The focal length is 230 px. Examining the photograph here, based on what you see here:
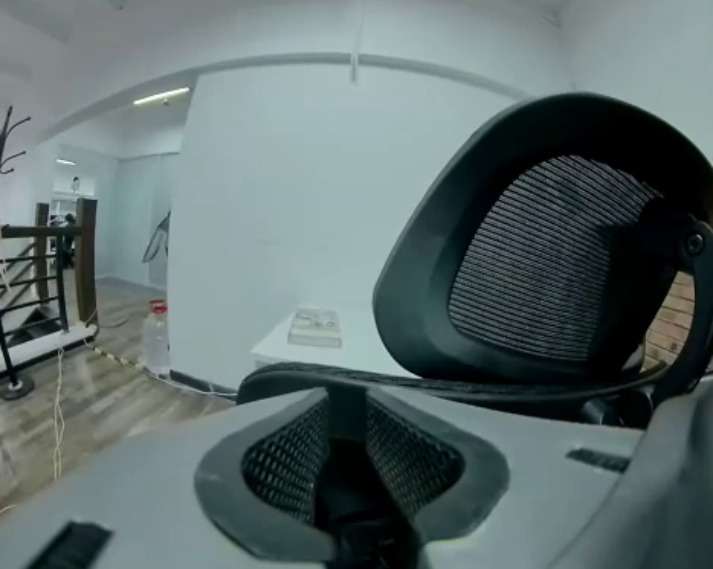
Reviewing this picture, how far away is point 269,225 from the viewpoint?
1148 millimetres

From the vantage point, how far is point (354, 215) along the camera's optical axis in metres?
1.134

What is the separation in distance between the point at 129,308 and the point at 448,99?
384.9 cm

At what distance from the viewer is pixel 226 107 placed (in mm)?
1038

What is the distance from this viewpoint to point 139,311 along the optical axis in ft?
7.188

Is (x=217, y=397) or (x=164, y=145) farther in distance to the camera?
(x=164, y=145)

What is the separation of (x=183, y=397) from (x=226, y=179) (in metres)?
1.424

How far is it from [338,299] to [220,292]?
2.268 feet

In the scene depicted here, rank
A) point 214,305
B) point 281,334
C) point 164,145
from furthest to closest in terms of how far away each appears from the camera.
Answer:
point 164,145
point 214,305
point 281,334

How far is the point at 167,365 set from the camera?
1340 mm

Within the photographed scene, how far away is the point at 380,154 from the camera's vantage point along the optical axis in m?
1.082

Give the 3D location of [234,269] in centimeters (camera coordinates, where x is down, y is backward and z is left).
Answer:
(-8.3, -119.0, 68.2)

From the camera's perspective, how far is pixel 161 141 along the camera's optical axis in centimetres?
273.7

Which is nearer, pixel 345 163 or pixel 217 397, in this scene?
pixel 345 163

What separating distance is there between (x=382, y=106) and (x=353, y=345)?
1196 millimetres

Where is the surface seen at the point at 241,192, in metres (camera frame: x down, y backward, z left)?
(-0.501, -1.122, 0.623)

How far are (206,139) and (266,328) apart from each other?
119.0 centimetres

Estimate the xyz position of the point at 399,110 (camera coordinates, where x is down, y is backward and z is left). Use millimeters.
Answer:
(-921, -1039, -237)

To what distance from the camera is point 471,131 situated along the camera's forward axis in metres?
1.049

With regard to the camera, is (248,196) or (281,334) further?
(248,196)

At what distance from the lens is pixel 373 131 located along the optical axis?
1.062 metres

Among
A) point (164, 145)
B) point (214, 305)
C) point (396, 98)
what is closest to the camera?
point (396, 98)

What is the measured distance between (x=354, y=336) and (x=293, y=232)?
0.639m
